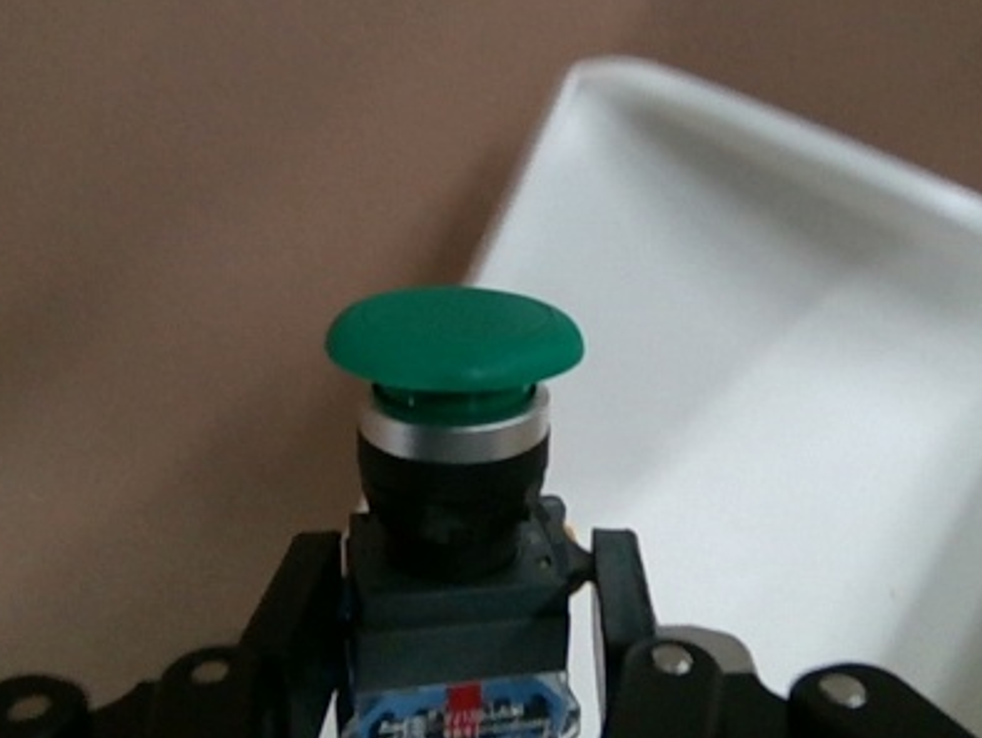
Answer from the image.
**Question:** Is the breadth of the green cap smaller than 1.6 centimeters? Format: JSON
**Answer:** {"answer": false}

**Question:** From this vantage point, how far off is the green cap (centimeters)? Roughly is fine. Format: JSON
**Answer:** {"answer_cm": 13}

